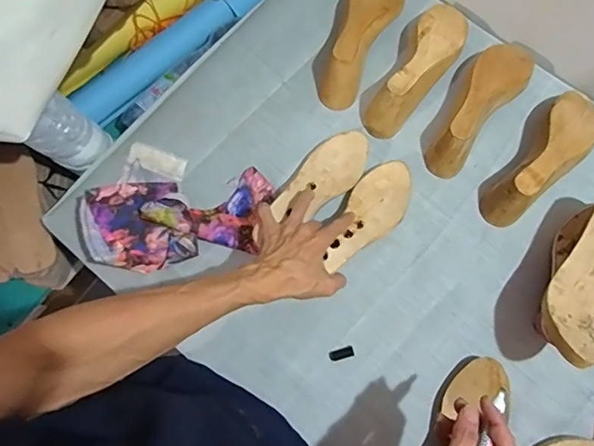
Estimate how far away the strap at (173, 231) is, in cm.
69.3
